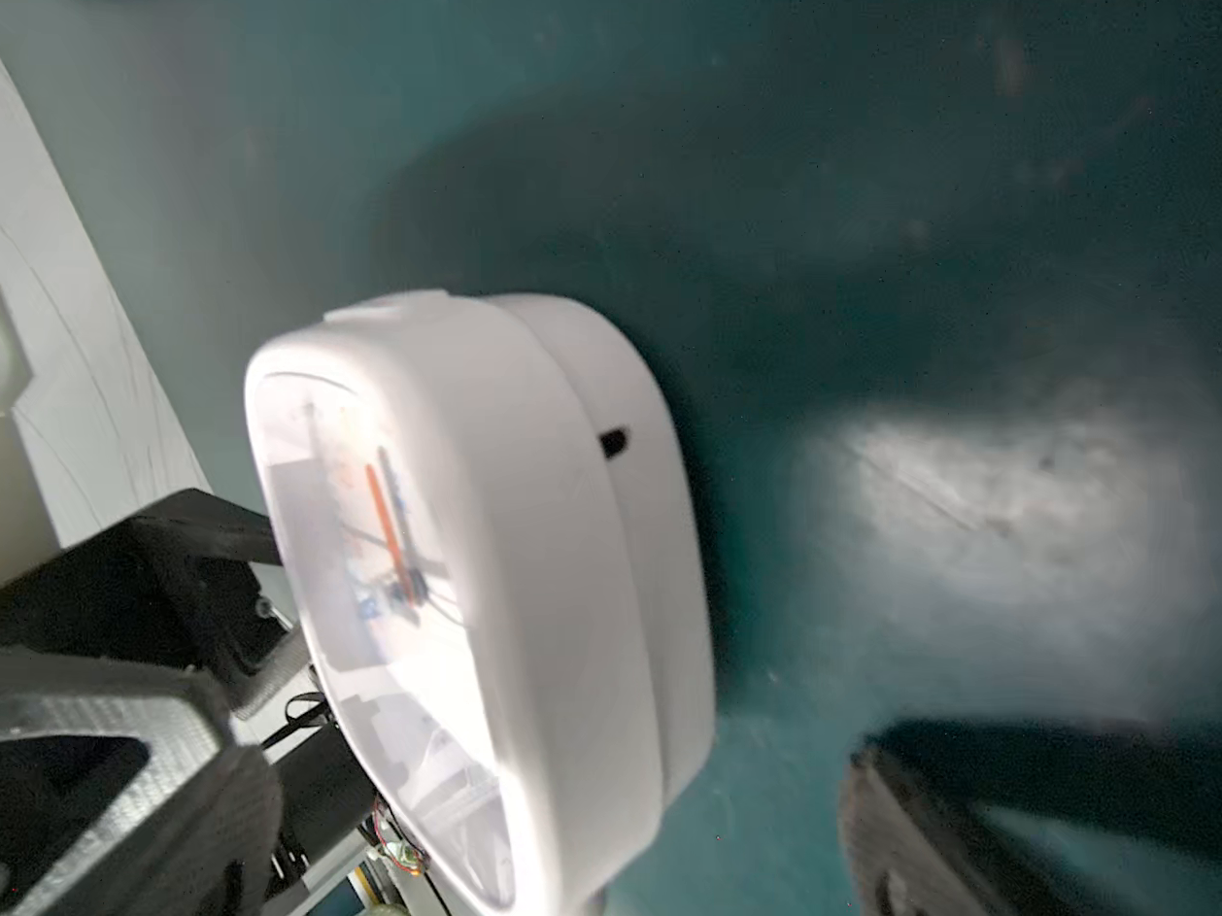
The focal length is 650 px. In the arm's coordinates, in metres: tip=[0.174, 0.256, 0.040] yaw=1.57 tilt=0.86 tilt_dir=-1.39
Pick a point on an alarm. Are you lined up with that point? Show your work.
Alarm: pixel (500, 554)
Spot straight below the gripper: (571, 798)
Offset right in the image ≈ -0.014 m
Offset up in the image ≈ 0.035 m
Image right, in the arm's axes = (cos(yaw), sin(yaw)) = (cos(1.57), sin(1.57)) = (0.001, 1.000)
Image up, in the arm's axes = (-sin(yaw), cos(yaw)) = (-1.000, 0.001)
Move = offset right * image right + offset up * image up = -0.014 * (0.001, 1.000) + 0.035 * (-1.000, 0.001) = (-0.035, -0.014) m
New position = tip + move = (0.174, 0.256) + (-0.035, -0.014) = (0.139, 0.242) m
Distance to move = sqrt((-0.035)^2 + (-0.014)^2) = 0.038 m
Lined up (within 0.02 m)? 0.038 >= 0.02, so no
